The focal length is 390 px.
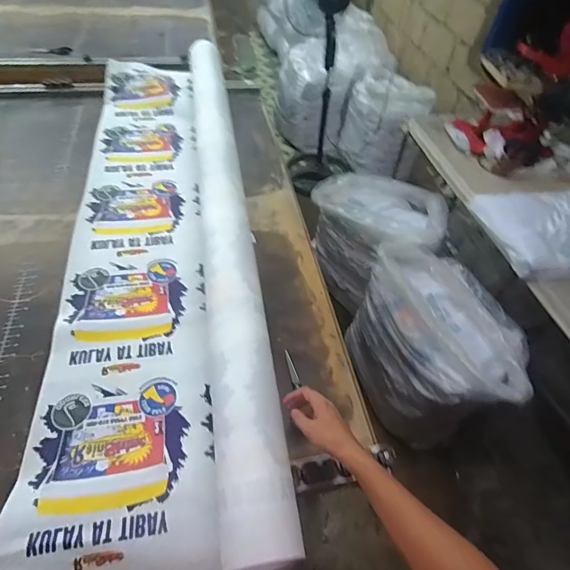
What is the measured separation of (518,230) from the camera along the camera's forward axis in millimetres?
1246

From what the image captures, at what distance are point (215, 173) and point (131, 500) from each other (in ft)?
2.55

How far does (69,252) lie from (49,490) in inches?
23.89

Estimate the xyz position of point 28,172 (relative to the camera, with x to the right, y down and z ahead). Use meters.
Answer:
(-0.831, -0.365, 1.259)

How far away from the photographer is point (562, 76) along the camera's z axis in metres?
1.57

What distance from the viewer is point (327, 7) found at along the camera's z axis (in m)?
2.14

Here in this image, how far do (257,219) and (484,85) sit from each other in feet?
3.83

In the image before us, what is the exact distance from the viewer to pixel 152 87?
1664mm

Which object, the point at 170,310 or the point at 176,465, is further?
the point at 170,310

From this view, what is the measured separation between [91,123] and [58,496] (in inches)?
50.84

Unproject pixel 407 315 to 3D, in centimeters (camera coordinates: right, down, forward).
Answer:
(42.4, 10.6, 135.1)

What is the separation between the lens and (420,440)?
61.25 inches

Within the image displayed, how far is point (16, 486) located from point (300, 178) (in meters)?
2.29

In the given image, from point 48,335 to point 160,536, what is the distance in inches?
20.37

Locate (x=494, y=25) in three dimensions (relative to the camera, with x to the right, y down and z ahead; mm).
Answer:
(1195, -1485, 2224)

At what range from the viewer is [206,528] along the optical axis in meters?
0.66

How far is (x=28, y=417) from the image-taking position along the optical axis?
781 mm

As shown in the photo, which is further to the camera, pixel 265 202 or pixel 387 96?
pixel 387 96

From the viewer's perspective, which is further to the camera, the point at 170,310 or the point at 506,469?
the point at 506,469

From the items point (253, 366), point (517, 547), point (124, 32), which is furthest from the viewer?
point (124, 32)

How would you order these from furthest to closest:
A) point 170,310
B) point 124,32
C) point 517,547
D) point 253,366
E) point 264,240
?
point 124,32 → point 517,547 → point 264,240 → point 170,310 → point 253,366

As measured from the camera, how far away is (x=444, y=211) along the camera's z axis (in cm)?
164.0

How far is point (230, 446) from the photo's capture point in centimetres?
62.8
